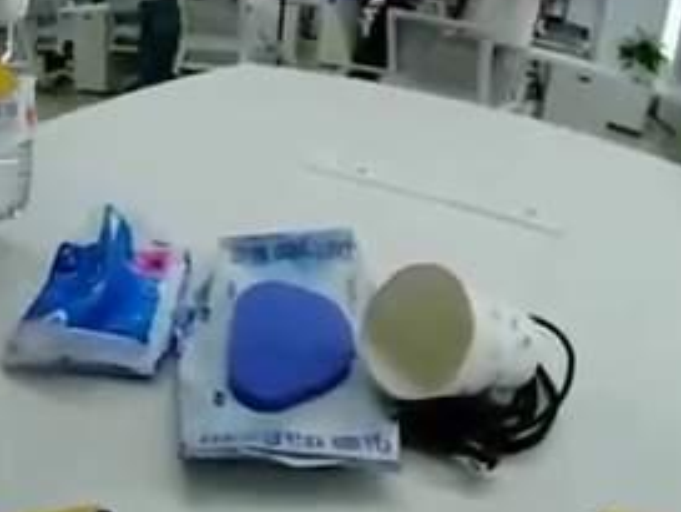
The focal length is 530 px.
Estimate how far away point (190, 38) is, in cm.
275.7
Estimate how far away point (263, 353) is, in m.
0.298
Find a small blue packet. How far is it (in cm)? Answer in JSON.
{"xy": [103, 310], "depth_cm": 29.7}
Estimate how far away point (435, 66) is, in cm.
194.1
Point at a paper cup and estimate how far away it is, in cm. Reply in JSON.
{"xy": [435, 340], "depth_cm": 24.9}
